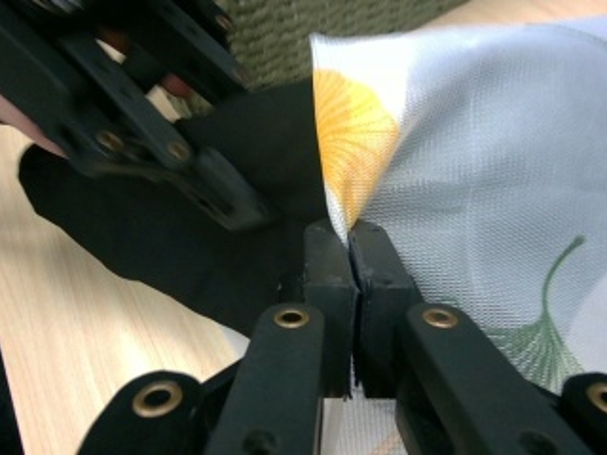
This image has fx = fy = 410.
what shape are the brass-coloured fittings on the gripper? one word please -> round
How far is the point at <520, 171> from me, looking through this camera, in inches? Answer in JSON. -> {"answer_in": 6.1}
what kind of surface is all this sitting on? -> a light wood-look surface
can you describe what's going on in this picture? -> a black gripper is pinching the edge of a pale fabric printed with plant-like shapes. a second black gripper is on the left, over a piece of dark cloth. there's also a woven green item at the top, and it's all on a light wood-look surface.
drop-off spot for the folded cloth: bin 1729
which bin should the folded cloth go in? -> the folded cloth should go in bin 1729.
